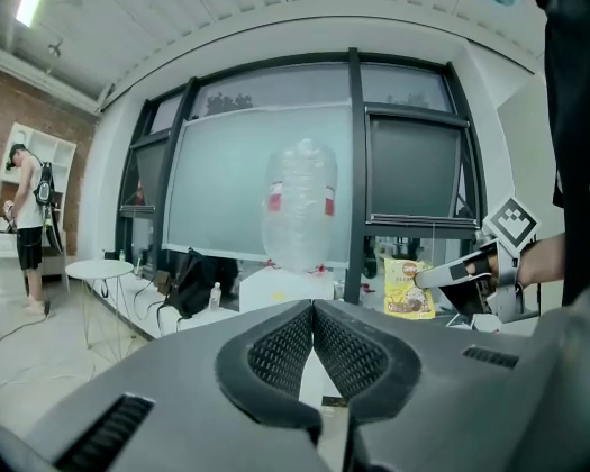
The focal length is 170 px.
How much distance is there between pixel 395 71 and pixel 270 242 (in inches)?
77.55

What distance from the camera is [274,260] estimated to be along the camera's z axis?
59.1cm

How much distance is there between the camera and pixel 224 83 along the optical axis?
1.46m

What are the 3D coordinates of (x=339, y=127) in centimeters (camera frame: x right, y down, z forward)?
(34.1, -84.5, 113.2)

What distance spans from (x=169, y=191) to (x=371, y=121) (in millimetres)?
2033

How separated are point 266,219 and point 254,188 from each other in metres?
0.84

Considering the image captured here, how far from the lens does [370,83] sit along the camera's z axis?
1.10m

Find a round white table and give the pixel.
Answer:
(100,269)

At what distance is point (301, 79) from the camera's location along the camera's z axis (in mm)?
1229

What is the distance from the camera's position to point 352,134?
109.8 cm

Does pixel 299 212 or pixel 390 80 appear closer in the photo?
pixel 299 212

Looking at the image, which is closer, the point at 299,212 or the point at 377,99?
the point at 299,212

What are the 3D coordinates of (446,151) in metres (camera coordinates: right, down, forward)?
(1.231, -0.673, 0.965)

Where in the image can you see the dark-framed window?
(406, 170)

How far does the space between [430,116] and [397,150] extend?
1.336ft

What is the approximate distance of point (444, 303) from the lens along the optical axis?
3.918 feet

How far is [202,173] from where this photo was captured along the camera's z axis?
144.9cm

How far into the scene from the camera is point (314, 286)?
56.3 centimetres

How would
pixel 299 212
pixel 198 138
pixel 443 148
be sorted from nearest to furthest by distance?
pixel 299 212, pixel 443 148, pixel 198 138

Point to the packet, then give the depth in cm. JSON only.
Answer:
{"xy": [406, 289], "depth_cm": 22.6}
